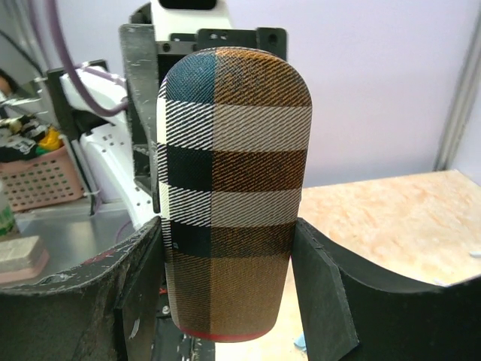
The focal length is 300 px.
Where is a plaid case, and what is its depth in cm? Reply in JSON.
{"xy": [234, 107], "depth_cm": 10.3}
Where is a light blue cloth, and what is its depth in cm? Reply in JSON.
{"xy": [297, 342], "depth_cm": 46.7}
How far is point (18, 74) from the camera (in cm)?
67.6
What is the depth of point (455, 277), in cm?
54.3
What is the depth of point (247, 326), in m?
0.134
